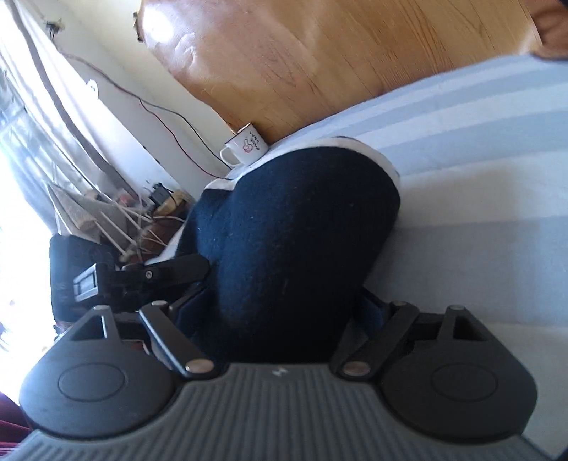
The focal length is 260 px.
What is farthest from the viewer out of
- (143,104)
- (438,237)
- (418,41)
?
(143,104)

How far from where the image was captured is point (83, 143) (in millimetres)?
890

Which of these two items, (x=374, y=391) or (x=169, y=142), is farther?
(x=169, y=142)

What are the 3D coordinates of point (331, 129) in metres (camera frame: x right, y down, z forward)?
(0.092, -0.174, 0.432)

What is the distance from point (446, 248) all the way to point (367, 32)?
40.3 centimetres

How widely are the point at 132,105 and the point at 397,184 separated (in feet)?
2.81

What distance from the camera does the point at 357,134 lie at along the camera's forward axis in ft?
1.10

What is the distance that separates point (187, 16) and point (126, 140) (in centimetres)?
47.8

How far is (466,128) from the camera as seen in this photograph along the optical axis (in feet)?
0.59

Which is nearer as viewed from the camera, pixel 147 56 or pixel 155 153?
pixel 147 56

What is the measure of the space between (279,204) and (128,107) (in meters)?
0.83

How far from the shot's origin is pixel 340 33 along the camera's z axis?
1.172 feet

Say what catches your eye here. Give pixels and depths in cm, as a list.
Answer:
- headboard (320,53): 40.8 cm
- mug (245,149): 62.8 cm
- striped sheet (479,177): 13.8 cm

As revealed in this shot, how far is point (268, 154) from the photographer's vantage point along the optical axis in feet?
2.03

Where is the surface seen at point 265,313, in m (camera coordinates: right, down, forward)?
(-0.006, 0.038, 0.114)

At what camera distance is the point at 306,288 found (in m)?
0.12

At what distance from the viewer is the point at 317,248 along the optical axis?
122mm

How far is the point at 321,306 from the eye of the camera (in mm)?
117
